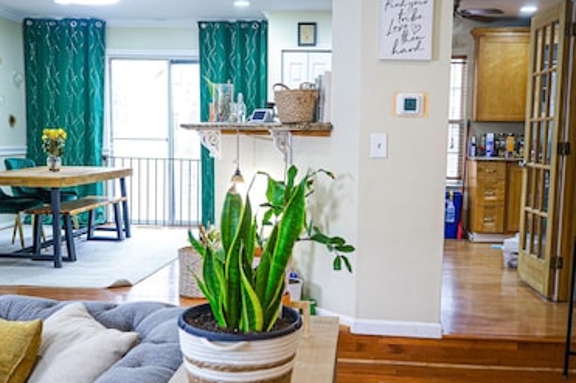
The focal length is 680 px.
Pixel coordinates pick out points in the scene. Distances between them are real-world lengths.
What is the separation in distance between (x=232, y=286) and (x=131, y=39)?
7.35 m

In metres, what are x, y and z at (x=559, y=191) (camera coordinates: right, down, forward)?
(1.81, 0.00, 4.53)

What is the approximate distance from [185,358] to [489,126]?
281 inches

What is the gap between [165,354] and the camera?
173 cm

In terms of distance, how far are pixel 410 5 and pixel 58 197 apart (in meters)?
3.23

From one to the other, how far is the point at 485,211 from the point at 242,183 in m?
4.00

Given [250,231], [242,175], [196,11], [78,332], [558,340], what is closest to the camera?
[250,231]

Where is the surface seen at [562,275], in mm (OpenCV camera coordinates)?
(1859, 568, 4561)

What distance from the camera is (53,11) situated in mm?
7597

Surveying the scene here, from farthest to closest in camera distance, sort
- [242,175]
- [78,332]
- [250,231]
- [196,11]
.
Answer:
[196,11] > [242,175] > [78,332] > [250,231]

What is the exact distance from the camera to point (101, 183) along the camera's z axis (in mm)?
8010

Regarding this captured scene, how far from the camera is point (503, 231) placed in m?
7.42

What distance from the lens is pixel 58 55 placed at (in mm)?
7933

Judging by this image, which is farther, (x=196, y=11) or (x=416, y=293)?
(x=196, y=11)

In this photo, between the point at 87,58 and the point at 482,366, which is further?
the point at 87,58

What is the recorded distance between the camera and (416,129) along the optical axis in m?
3.76

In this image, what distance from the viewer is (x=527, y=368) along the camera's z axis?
12.2ft

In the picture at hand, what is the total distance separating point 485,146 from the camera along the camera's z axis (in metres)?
7.69

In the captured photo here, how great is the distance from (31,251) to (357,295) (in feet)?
11.5

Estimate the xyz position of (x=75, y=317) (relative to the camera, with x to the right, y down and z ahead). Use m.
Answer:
(-0.63, 0.38, 2.04)

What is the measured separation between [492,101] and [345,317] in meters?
4.48

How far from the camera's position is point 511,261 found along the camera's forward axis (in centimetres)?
593

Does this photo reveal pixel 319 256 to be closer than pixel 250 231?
No
